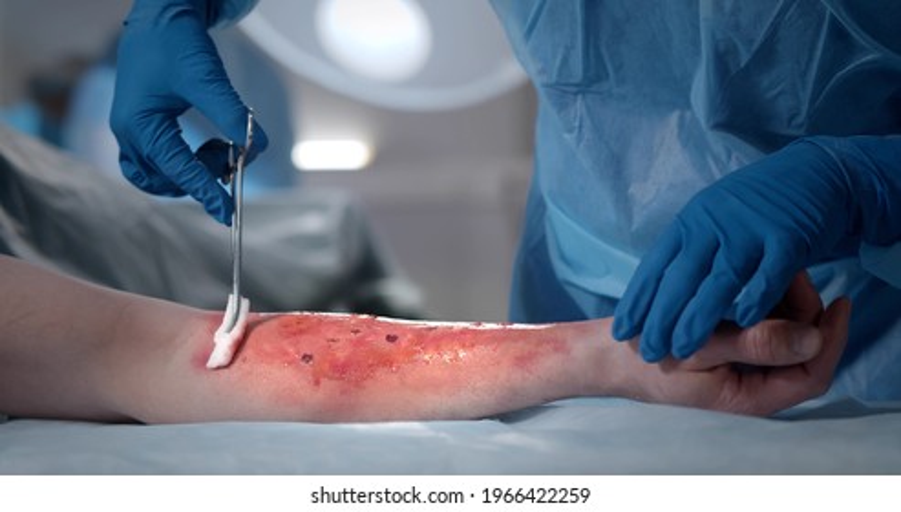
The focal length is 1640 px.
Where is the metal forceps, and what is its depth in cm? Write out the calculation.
Location: (238, 218)
Edges: (229, 331), (247, 110)
Apparent size = √((247 − 229)² + (331 − 110)²) = 222 px
Real size ≈ 13.5 cm
Distance = focal length × real size / apparent size = 1640 × 13.5 / 222 = 99.7 cm
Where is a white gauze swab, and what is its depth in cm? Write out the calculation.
Location: (229, 337)
Edges: (212, 368), (242, 297)
Apparent size = √((242 − 212)² + (368 − 297)²) = 77 px
Real size ≈ 4.5 cm
Distance = focal length × real size / apparent size = 1640 × 4.5 / 77 = 95.8 cm
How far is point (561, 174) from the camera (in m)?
1.134
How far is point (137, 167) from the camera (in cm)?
109.4
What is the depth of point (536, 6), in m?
1.065
